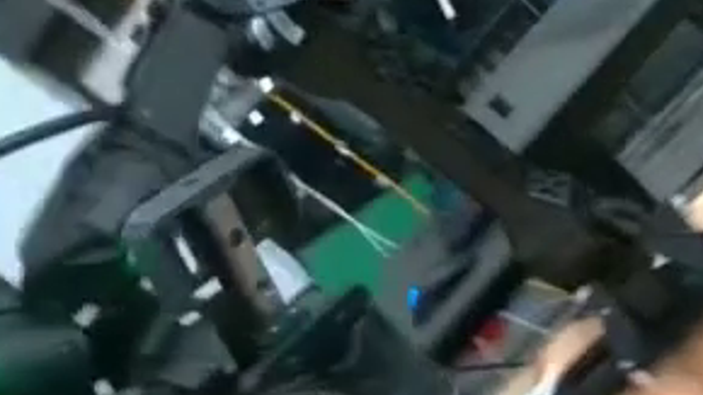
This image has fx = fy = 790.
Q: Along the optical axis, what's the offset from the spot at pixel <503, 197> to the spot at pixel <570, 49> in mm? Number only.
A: 478
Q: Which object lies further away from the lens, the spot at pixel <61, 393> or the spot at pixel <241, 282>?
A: spot at pixel <61, 393>
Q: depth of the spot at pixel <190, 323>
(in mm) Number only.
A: 288
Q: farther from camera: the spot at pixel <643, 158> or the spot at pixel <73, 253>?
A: spot at pixel <643, 158>
